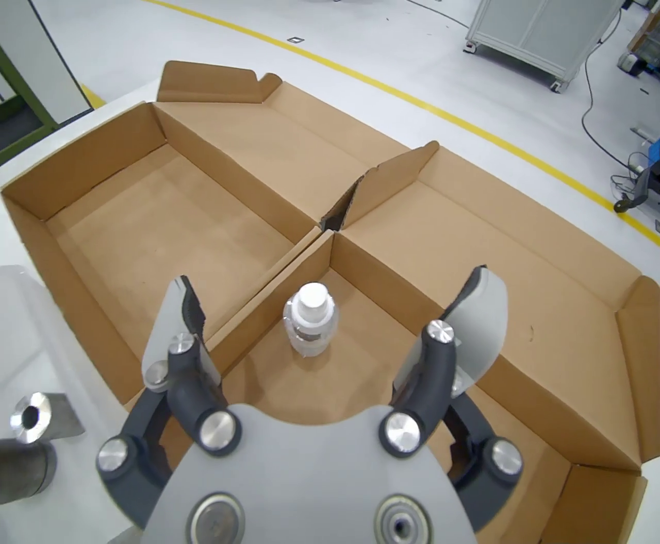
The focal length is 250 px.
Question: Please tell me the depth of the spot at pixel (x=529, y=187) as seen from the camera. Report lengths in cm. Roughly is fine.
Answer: Looks like 127 centimetres.

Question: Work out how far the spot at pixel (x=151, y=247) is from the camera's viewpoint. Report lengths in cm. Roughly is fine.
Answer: About 30 centimetres from the camera.

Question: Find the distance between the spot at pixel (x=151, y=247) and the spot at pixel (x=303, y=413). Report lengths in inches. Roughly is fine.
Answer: approx 10 inches

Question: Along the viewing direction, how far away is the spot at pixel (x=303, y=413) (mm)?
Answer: Its depth is about 223 millimetres.

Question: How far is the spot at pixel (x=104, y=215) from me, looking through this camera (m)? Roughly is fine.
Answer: Around 0.32 metres.

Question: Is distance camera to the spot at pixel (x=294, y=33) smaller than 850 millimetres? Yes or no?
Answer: no

